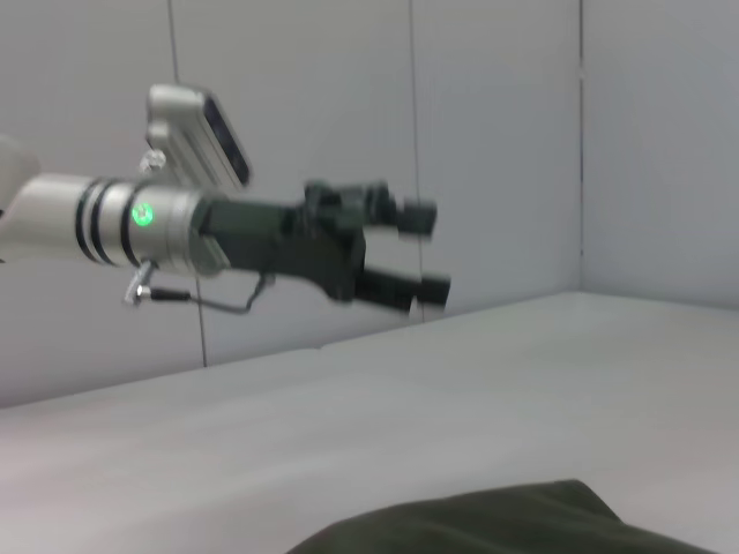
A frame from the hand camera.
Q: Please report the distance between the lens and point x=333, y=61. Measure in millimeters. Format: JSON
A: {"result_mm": 1004}
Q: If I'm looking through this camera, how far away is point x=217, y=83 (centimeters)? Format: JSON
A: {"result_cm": 91.2}
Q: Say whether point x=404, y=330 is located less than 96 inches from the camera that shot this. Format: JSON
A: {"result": true}
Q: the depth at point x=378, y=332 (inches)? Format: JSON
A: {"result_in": 43.5}
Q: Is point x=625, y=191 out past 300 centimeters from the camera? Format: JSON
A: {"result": false}
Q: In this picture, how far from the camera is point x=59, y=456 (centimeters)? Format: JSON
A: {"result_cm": 64.6}
